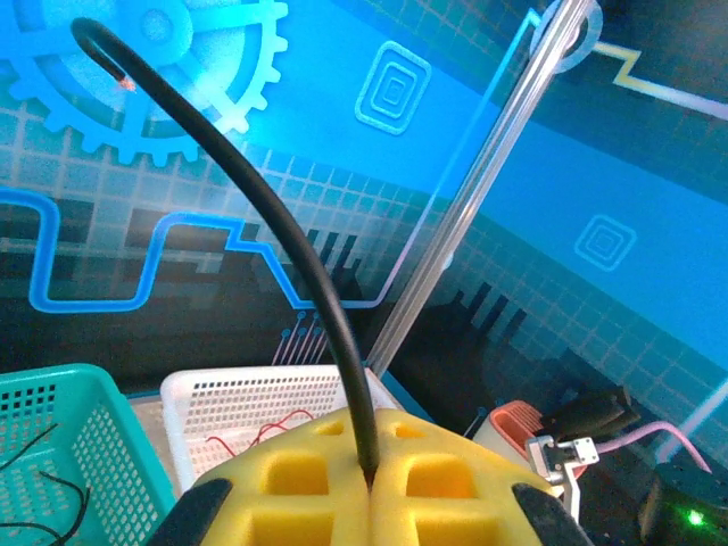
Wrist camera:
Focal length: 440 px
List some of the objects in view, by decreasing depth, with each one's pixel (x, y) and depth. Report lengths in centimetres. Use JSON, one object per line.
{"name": "metal pole", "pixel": [534, 82], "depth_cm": 77.4}
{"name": "white plastic basket", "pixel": [231, 405], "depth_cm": 63.8}
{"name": "green plastic basket", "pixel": [98, 441], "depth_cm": 49.9}

